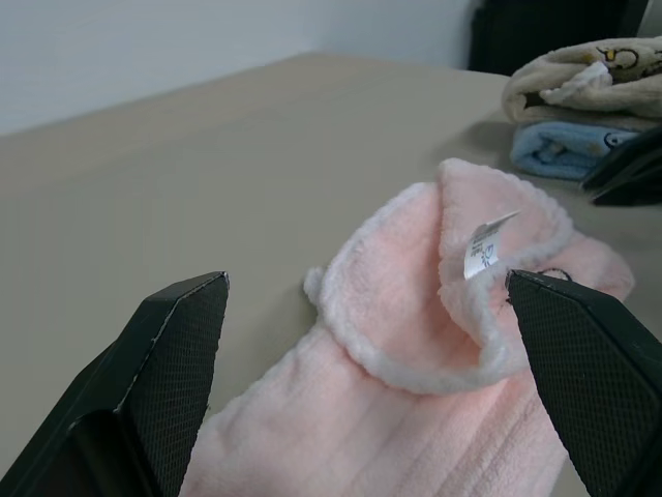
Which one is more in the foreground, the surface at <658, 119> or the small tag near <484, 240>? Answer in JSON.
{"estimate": "small tag near <484, 240>"}

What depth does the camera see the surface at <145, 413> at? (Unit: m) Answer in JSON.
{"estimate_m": 0.062}

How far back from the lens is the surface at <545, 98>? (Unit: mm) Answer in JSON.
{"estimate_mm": 323}

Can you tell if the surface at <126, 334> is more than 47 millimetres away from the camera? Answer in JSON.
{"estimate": true}

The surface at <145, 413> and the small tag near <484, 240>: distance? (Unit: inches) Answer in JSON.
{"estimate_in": 7.0}

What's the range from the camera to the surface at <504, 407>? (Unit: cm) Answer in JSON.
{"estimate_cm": 15.4}

